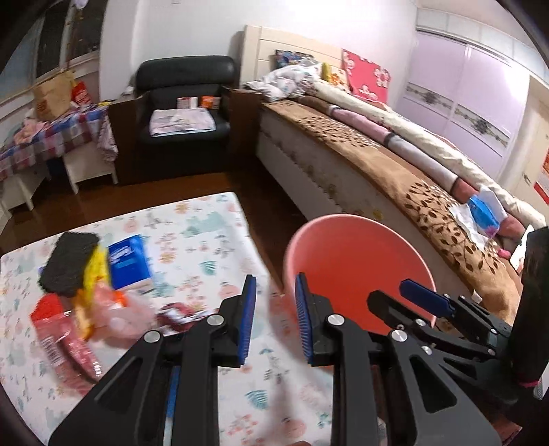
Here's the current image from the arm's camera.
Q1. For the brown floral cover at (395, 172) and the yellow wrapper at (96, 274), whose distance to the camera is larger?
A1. the brown floral cover

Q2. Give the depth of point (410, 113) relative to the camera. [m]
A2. 2.184 m

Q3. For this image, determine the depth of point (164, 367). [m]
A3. 0.059 m

